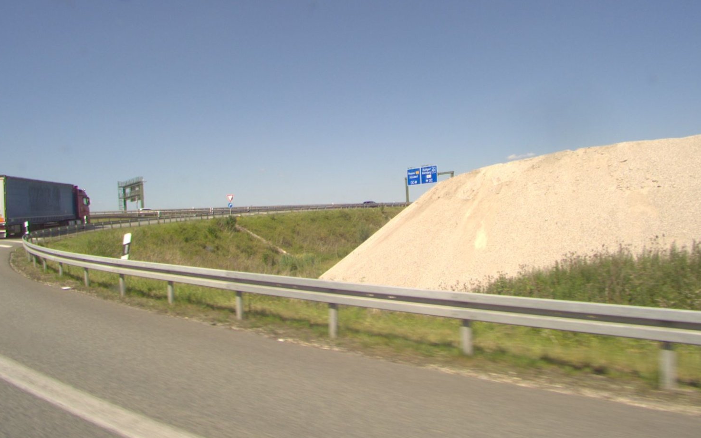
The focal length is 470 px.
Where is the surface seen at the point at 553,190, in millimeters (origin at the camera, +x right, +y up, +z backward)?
(13738, 1838, -31489)

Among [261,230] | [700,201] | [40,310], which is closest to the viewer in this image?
[40,310]

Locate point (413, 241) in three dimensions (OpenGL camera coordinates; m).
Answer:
(4.60, -1.54, -34.06)

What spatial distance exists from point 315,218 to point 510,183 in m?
47.2

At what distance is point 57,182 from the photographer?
39.5 meters

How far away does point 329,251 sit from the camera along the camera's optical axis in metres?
68.1

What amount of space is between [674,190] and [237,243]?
42.1 meters

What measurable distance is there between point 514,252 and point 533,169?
9.19 meters

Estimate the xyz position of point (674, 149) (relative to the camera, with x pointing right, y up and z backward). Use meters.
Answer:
(20.77, 4.27, -29.83)

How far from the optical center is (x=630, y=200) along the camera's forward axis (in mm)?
27481

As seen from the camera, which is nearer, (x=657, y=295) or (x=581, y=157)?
(x=657, y=295)

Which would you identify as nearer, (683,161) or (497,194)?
(683,161)

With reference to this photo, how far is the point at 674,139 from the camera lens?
30.6 metres

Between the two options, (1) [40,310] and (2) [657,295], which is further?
(2) [657,295]

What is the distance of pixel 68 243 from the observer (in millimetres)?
28183

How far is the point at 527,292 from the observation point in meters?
14.2

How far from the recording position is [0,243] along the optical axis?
27.0 meters

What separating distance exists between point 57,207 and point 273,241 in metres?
28.3

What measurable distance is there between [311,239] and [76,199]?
107 feet

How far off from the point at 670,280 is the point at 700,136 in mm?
22967

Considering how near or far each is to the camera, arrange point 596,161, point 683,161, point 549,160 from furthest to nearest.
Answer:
point 549,160 → point 596,161 → point 683,161

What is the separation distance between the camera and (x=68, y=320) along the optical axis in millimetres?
7621

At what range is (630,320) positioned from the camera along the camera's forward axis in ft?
38.5
